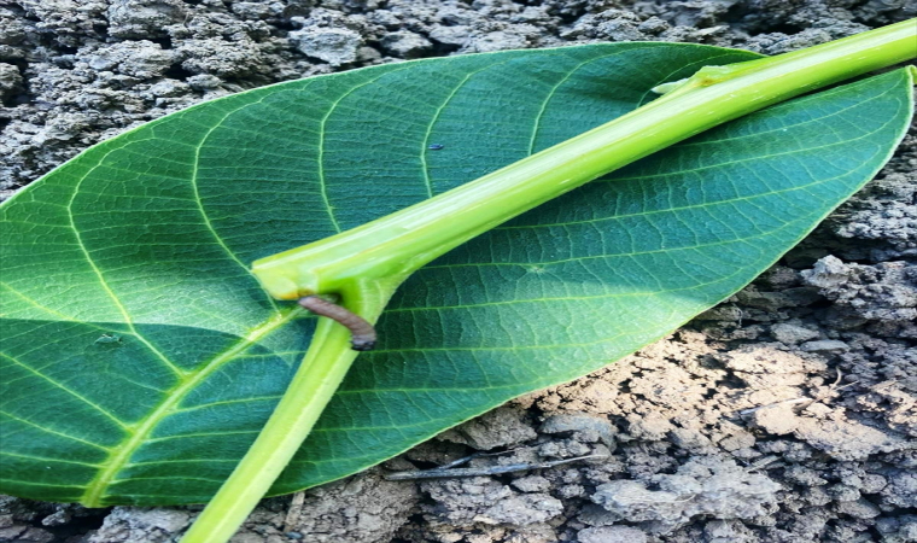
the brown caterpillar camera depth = 0.152 m
